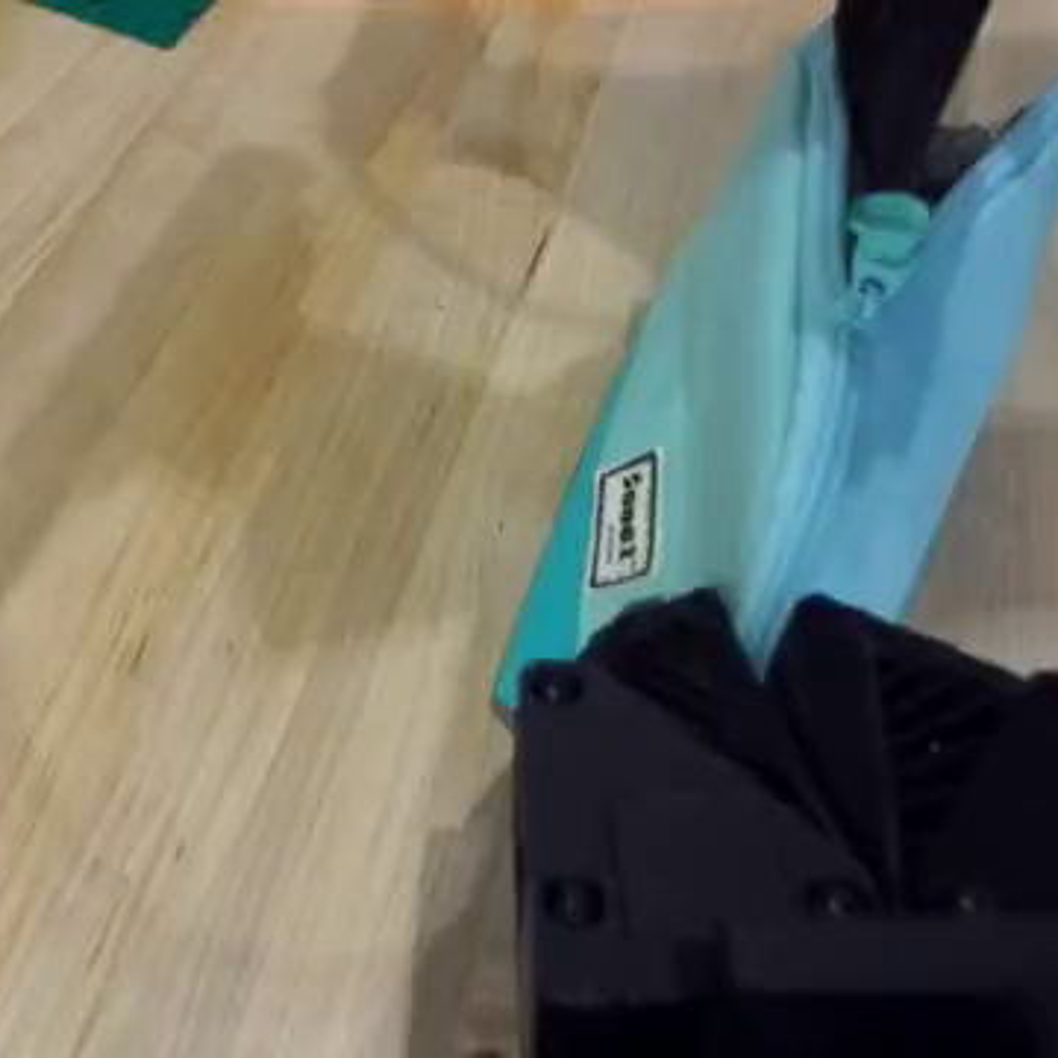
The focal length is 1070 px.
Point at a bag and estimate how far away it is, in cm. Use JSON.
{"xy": [800, 442], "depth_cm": 21.0}
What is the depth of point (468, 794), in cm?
25.0
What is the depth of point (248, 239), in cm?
33.3
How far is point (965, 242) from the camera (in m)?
0.247
